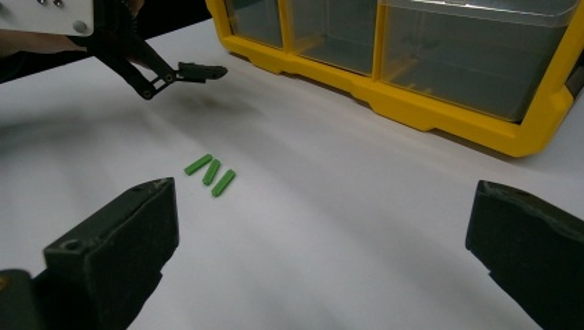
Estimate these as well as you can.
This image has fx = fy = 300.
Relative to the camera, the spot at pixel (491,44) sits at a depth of 8 in.
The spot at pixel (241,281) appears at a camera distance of 7 in.
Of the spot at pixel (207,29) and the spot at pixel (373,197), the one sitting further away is the spot at pixel (207,29).
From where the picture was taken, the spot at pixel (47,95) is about 16 in away.
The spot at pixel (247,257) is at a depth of 7 in.
